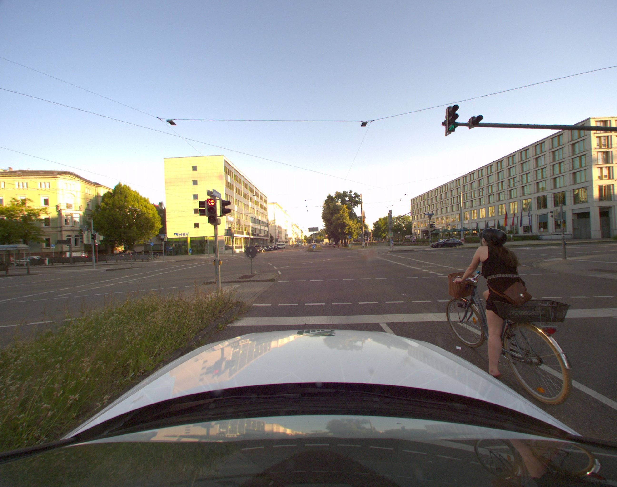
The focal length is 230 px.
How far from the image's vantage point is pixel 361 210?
5248 cm

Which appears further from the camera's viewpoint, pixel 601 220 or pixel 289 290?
pixel 601 220

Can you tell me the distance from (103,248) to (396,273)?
6464 cm

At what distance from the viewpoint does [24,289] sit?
12159 millimetres

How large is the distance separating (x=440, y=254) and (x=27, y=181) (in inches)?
2736

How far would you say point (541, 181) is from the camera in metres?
54.2

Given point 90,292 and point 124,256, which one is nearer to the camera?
point 90,292

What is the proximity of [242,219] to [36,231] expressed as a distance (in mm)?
38431

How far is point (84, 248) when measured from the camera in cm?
4710

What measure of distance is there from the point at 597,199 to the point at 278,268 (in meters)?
63.7

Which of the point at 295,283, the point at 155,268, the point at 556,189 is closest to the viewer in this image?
the point at 295,283

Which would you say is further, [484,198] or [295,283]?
[484,198]

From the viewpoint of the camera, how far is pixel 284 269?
47.1 ft

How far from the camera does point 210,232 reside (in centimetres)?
5341

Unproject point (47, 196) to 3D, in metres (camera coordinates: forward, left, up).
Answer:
(43.74, 50.17, 8.50)

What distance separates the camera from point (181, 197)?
53.6 meters

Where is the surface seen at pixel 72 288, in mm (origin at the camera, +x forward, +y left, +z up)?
(11485, 11934, -2298)

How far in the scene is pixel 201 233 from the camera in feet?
175

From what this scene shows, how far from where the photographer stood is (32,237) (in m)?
38.7

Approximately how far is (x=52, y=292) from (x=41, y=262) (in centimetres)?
3238

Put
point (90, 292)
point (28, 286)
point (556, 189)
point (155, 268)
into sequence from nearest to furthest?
point (90, 292)
point (28, 286)
point (155, 268)
point (556, 189)

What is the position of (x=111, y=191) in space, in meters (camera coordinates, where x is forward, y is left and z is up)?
(54.96, 47.96, 11.88)

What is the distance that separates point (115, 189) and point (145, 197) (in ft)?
16.8
